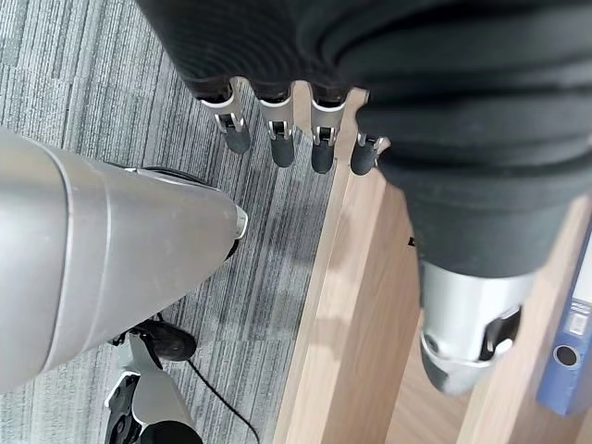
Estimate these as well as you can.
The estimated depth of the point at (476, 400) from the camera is 0.329 m.
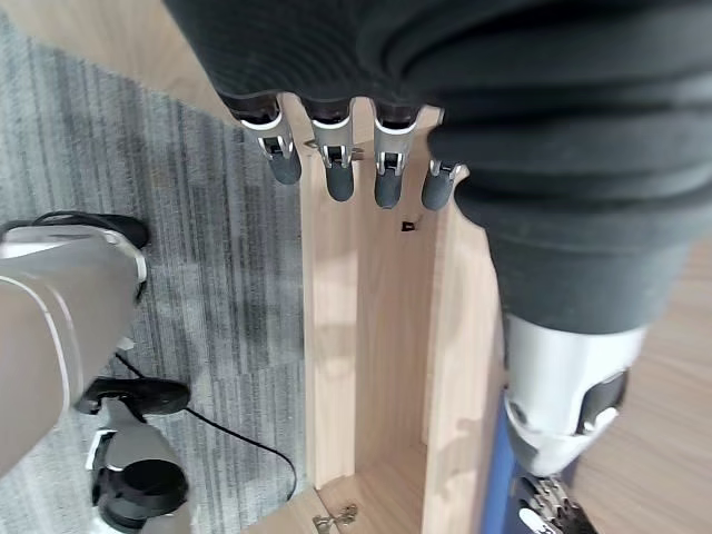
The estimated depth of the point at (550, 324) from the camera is 0.061 m.
